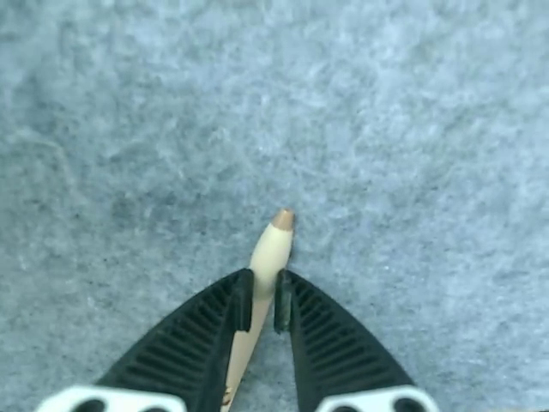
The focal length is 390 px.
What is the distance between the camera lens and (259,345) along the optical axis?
0.14m

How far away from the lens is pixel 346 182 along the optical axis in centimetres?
11.2

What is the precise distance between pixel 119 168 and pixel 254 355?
0.08 meters

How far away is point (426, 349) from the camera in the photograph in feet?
0.46

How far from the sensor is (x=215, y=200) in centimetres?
11.4

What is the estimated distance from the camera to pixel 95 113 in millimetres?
104

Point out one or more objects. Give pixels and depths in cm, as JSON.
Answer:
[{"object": "pen", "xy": [273, 245], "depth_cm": 11.7}]

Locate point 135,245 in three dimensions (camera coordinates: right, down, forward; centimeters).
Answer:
(-4.7, 1.2, 12.1)

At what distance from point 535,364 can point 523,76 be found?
0.10 metres

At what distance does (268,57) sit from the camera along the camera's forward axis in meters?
0.10

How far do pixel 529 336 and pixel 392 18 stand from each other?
0.381 ft

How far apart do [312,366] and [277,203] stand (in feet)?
0.15

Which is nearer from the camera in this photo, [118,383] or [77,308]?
[118,383]

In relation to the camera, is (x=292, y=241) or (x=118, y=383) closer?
(x=118, y=383)

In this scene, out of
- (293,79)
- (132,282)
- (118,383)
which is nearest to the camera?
(118,383)

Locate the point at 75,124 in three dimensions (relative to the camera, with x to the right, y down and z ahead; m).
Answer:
(-0.057, -0.022, 0.105)

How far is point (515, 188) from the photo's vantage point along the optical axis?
11.2 centimetres

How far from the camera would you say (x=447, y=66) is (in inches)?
3.85
